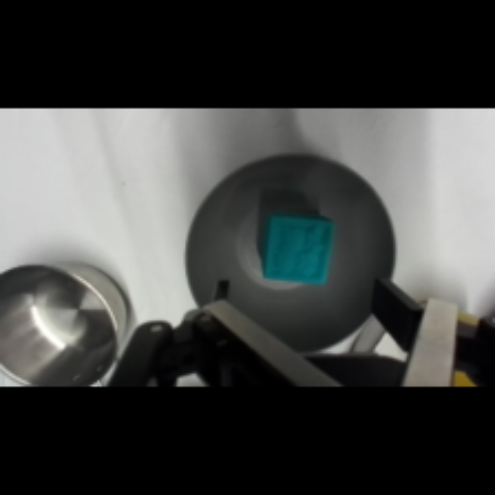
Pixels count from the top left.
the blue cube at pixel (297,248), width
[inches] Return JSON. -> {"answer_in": 2.1}
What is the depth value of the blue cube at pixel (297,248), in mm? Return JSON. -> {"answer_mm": 215}
